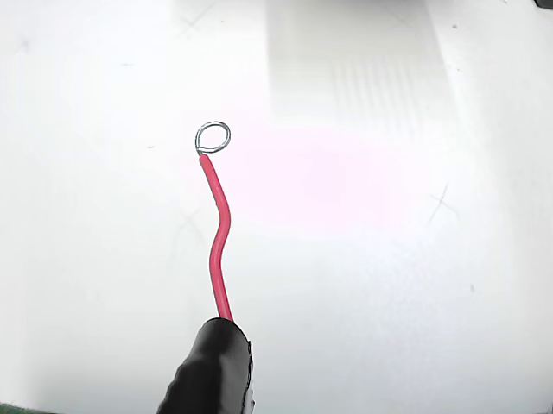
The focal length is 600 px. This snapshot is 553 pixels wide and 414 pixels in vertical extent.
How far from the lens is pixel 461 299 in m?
0.242

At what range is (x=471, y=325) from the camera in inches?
9.32

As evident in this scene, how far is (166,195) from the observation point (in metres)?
0.267

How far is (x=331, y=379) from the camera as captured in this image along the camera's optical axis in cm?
23.0

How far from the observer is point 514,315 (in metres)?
0.238

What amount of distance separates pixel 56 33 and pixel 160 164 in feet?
0.403

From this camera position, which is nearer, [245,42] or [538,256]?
[538,256]

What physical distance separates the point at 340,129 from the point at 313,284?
0.252 ft

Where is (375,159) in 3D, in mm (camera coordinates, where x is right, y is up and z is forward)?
(38, 22, 271)

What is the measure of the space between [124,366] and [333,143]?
13.8cm

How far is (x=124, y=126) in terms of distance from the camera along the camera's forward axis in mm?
285

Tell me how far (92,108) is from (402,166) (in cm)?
15.9

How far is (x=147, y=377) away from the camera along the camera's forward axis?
232mm

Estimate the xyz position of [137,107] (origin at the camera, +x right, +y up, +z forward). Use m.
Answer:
(-0.078, 0.051, 0.289)

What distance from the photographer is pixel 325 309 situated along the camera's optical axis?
0.243 meters

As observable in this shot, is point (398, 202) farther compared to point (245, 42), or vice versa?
point (245, 42)

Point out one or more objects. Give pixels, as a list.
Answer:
- shiny ring terminal (213,137)
